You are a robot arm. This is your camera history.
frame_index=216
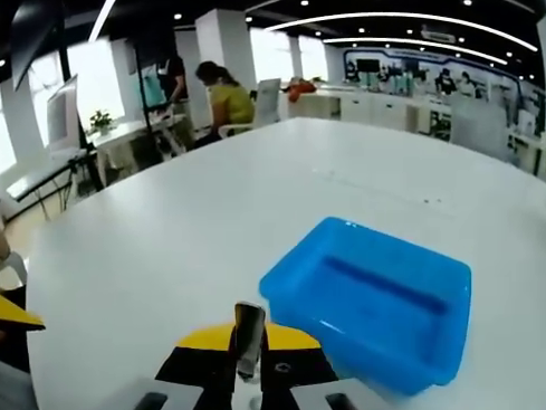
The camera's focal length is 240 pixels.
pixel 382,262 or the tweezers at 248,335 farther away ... pixel 382,262
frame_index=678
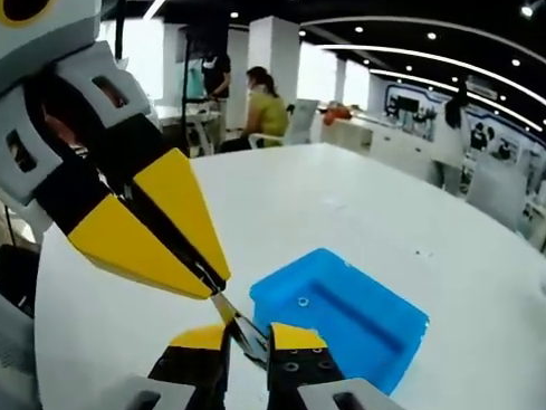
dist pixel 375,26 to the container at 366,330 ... 446.2 centimeters
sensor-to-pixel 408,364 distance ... 14.8 centimeters
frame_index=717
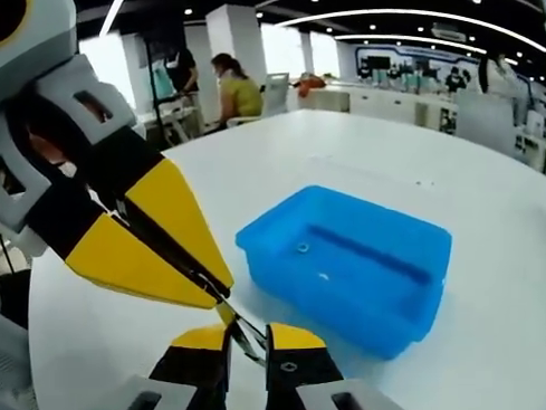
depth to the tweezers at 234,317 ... 8.5 centimeters
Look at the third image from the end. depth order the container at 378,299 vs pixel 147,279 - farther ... pixel 147,279
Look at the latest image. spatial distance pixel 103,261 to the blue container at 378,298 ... 20.8 centimeters
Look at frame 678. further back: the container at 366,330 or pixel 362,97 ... pixel 362,97
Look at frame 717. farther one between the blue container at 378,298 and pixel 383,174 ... pixel 383,174
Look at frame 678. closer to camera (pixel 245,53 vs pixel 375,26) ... pixel 375,26
